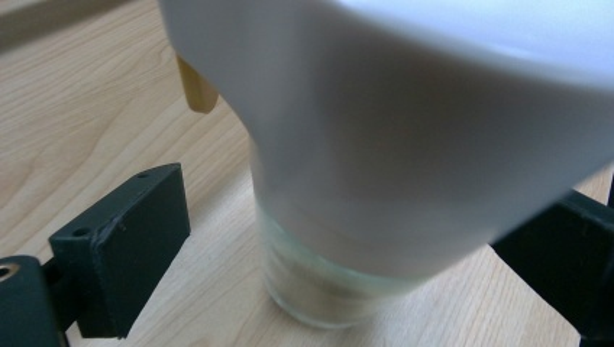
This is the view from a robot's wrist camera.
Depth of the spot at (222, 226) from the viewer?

12.9 centimeters.

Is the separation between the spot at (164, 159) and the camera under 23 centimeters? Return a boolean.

True

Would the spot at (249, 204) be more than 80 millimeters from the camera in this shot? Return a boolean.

True

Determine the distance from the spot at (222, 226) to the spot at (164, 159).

4.5 centimeters.

